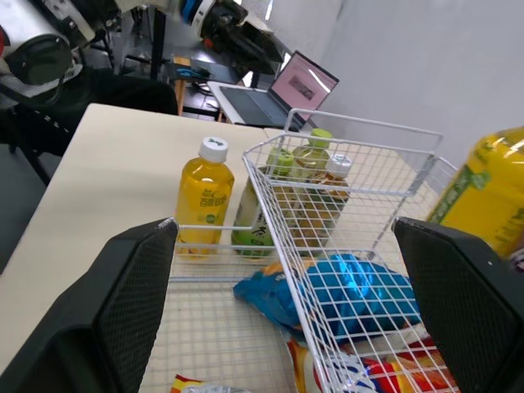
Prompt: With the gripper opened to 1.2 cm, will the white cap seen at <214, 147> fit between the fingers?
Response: no

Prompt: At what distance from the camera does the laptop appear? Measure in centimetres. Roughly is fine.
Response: 119 cm

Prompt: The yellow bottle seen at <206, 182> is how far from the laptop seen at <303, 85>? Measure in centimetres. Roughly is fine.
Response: 96 cm

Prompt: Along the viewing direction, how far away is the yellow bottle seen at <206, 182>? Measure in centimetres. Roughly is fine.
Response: 34 cm

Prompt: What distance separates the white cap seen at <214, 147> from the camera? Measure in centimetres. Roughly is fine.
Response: 33 cm

